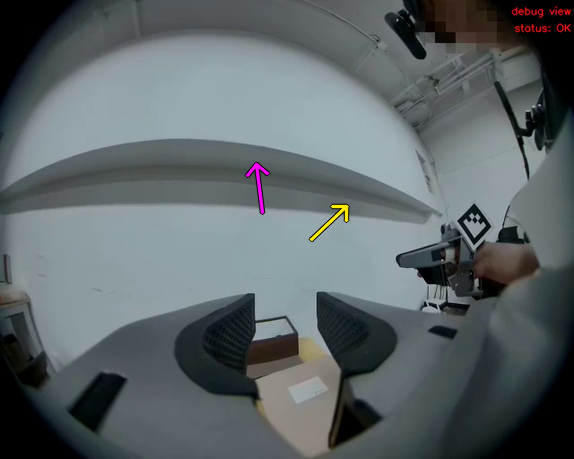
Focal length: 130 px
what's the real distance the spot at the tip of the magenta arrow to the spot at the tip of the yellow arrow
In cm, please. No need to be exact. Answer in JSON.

{"value_cm": 51}

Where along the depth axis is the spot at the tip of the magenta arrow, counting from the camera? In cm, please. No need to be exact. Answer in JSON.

{"value_cm": 48}

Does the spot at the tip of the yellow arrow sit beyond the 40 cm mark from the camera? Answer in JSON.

{"value": true}

